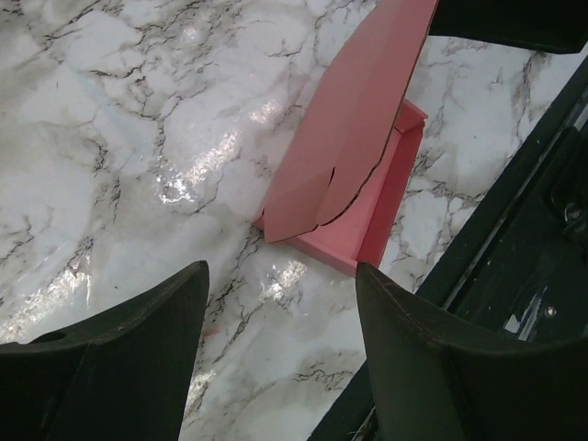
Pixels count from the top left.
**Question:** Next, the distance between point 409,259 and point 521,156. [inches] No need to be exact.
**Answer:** 7 inches

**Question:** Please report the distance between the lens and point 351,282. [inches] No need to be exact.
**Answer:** 10 inches

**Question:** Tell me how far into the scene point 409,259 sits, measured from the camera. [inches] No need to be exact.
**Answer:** 11 inches

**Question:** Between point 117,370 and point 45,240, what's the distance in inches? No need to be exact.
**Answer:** 6 inches

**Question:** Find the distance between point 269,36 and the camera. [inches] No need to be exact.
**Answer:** 10 inches

